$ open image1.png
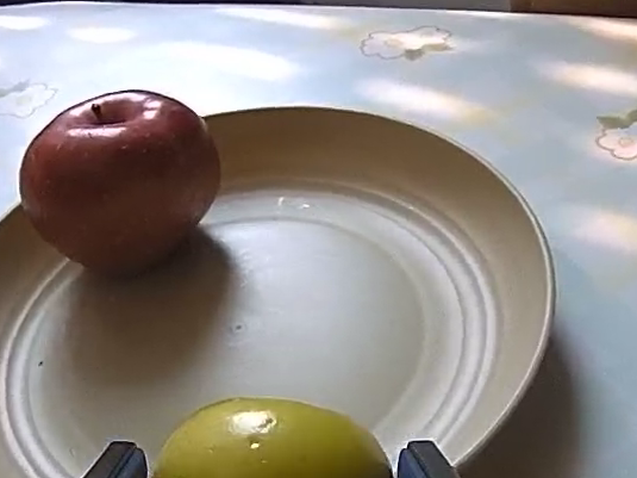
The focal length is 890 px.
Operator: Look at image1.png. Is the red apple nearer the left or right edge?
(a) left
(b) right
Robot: (a) left
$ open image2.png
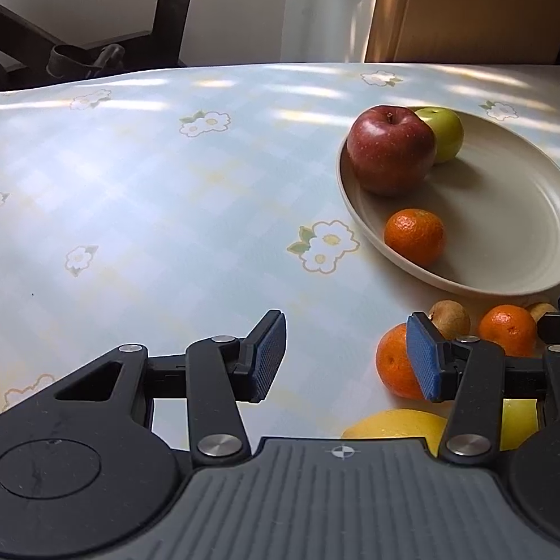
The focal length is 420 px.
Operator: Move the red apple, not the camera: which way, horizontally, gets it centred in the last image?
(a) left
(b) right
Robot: (a) left
